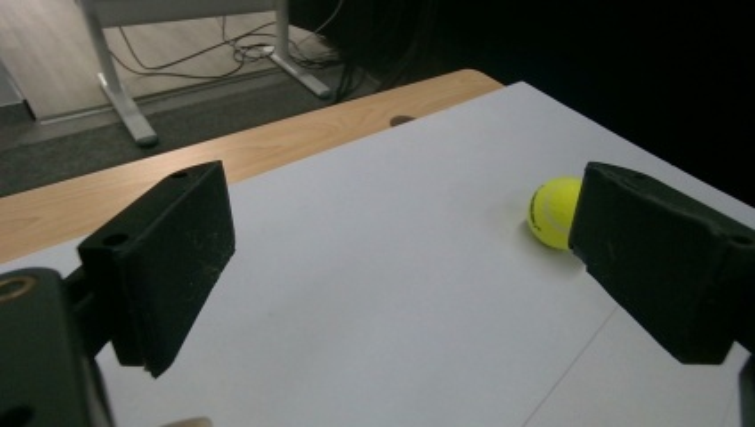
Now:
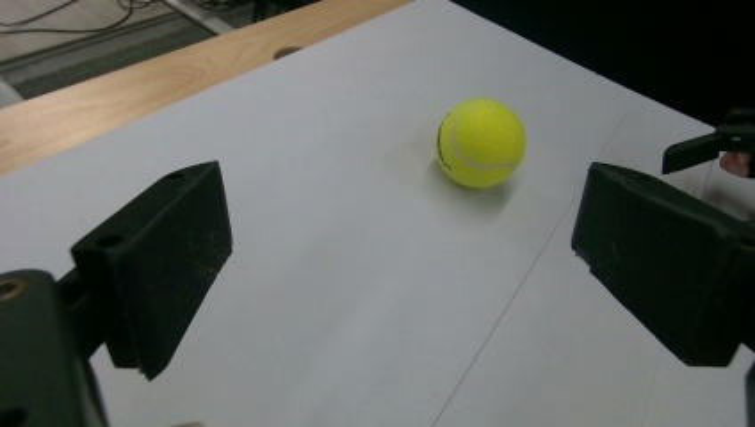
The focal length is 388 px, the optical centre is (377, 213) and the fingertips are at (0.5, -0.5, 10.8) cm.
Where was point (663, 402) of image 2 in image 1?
out of view
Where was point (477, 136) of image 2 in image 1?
[566, 206]
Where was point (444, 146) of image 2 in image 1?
[536, 212]
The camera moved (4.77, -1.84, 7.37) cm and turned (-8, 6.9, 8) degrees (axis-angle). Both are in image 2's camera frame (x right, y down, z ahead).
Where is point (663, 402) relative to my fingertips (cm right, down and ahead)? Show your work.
Same point in image 1: out of view, so can't triangulate
Depth by eye ≈ 22.5 cm
Right of the camera ≈ 16.8 cm
Down from the camera ≈ 11.1 cm
Offset = (right, down, depth) - fingertips = (16.8, 11.1, 22.5) - (0.5, -0.5, 10.8) = (16.3, 11.6, 11.7) cm
Between the fingers? no
